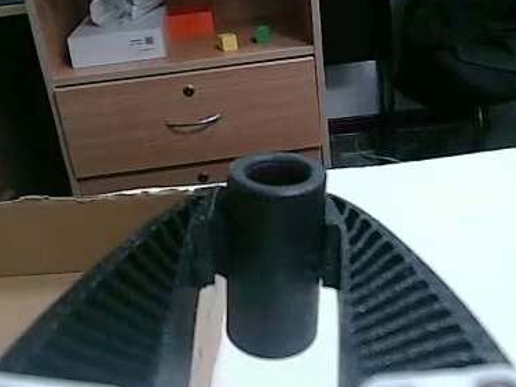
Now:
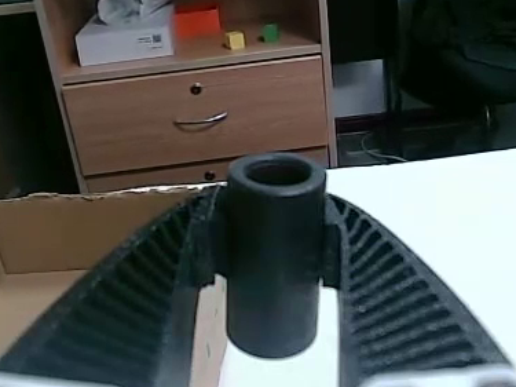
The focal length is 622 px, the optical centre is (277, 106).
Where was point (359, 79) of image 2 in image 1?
[352, 80]
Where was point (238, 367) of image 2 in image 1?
[235, 366]
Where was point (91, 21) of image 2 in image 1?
[83, 23]
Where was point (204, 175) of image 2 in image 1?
[197, 177]
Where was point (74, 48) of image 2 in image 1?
[67, 50]
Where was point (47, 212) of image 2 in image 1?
[38, 215]
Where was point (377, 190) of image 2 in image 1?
[375, 191]
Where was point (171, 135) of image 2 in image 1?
[164, 137]
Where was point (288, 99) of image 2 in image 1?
[281, 101]
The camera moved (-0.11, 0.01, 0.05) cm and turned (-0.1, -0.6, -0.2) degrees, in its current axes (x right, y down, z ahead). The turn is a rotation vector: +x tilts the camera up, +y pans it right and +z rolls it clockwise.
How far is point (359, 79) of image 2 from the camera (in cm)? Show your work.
Match in image 1: (352, 80)
Lens distortion: small
Without the rotation = (352, 80) rotated by (0.1, 0.6, 0.2) degrees = (359, 79)
Disparity in x = 359 - 359 = 0 px, too small to triangulate
Depth ≈ 158.3 cm
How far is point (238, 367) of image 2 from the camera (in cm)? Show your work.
Match in image 1: (235, 366)
Lens distortion: small
Without the rotation = (235, 366) rotated by (0.1, 0.6, 0.2) degrees = (241, 364)
Disparity in x = 241 - 238 = 3 px, too small to triangulate
Depth ≈ 27.5 cm
